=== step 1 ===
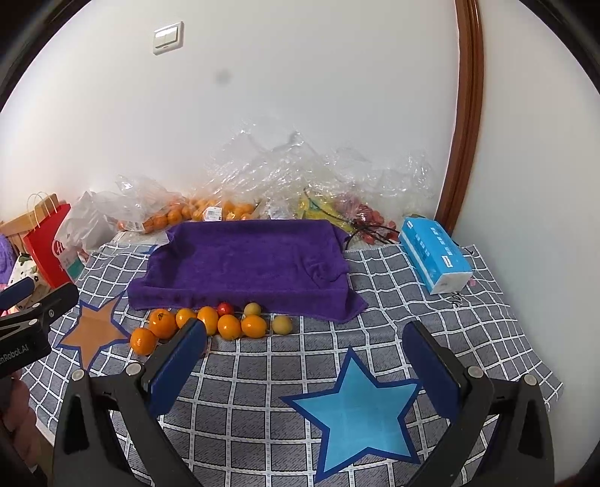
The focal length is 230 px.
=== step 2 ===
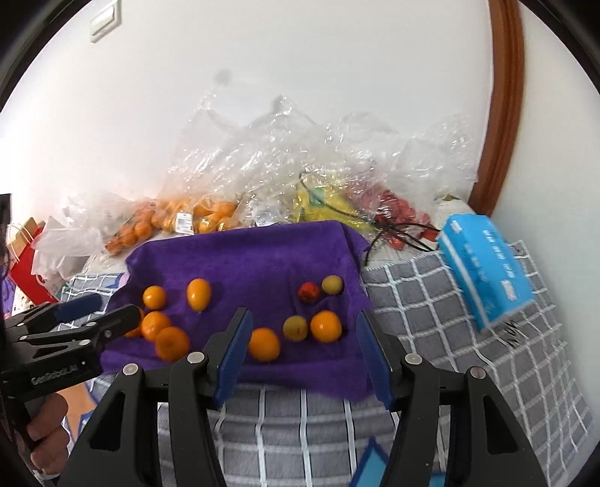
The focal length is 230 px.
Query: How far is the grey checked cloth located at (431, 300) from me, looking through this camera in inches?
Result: 10.2
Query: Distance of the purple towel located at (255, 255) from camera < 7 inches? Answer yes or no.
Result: no
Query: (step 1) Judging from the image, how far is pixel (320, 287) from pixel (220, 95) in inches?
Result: 19.6
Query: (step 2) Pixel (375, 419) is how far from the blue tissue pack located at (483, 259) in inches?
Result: 8.7
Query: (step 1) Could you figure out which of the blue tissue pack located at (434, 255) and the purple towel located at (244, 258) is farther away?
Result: purple towel
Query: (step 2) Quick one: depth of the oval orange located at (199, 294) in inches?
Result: 10.5
